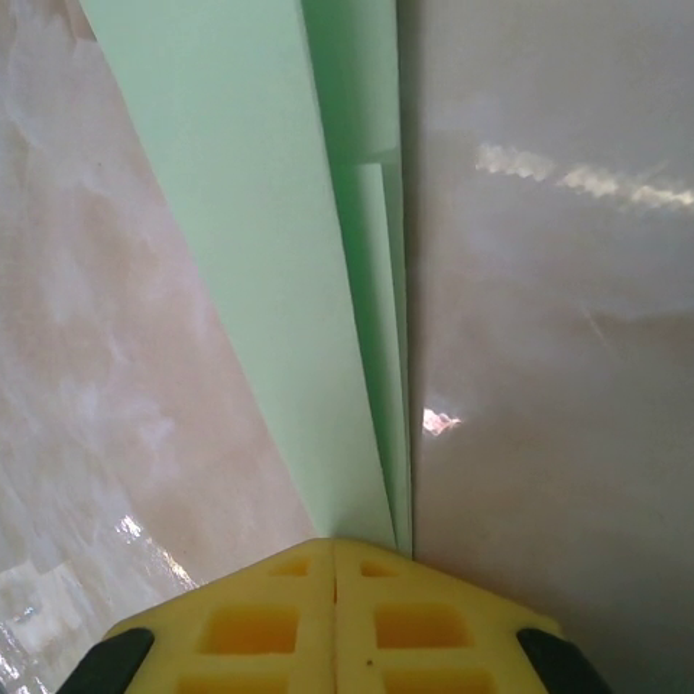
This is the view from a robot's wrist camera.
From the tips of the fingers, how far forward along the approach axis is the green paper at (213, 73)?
1.5 cm.
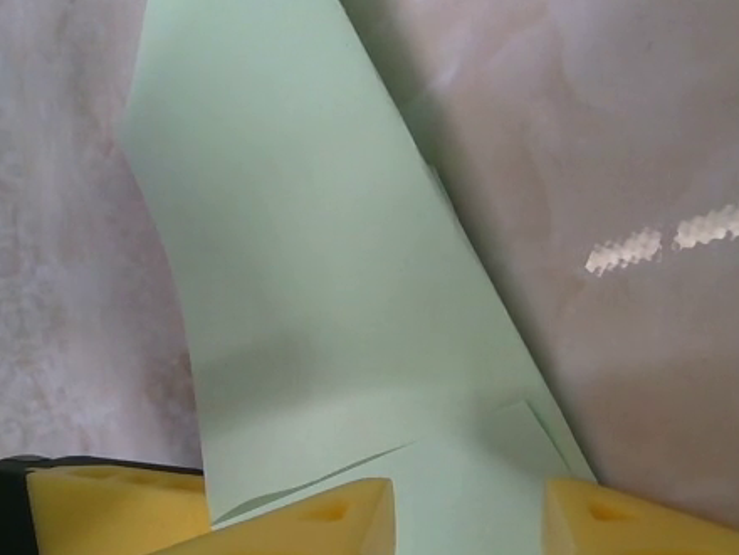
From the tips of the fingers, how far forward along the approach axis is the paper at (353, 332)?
3.4 cm.
